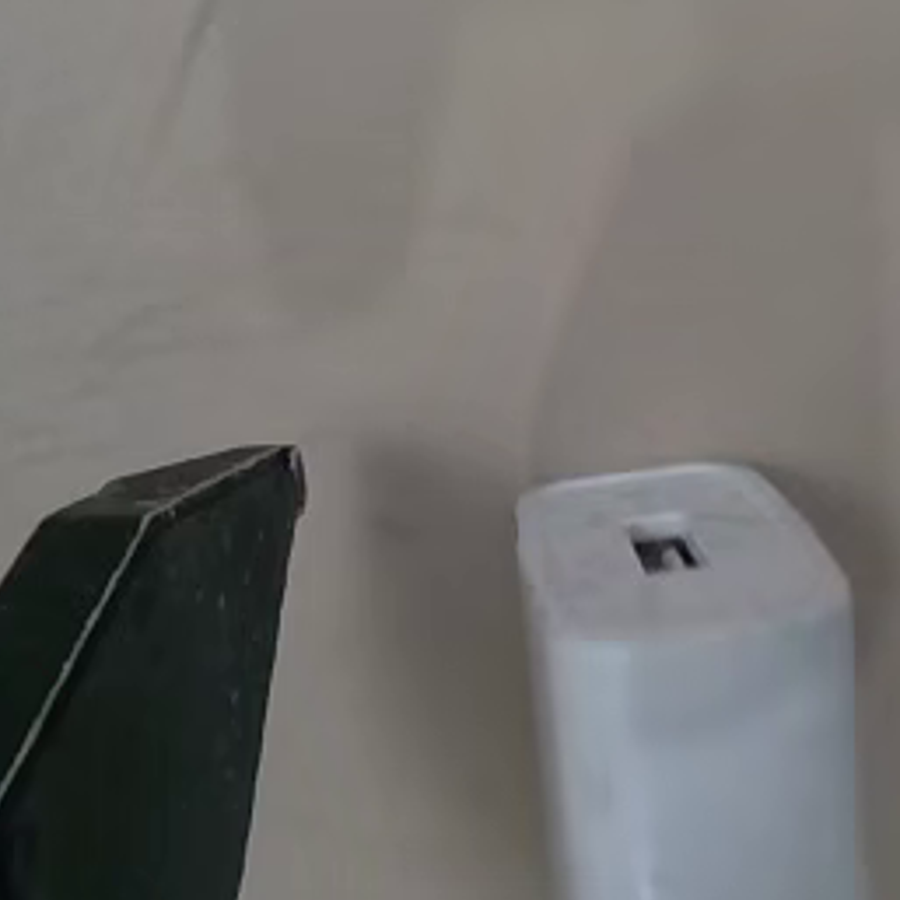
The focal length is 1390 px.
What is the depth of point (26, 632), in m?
0.068
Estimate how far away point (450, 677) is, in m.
0.123
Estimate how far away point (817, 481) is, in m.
0.125
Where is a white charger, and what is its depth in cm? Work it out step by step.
Pixel: (695, 733)
Endpoints: (556, 826), (854, 789)
Size in pixels = sqrt((854 - 556)**2 + (826 - 789)**2) = 300 px
True size ~ 2.1 cm
Depth = focal length * true size / size in pixels = 1390 * 2.1 / 300 = 9.7 cm
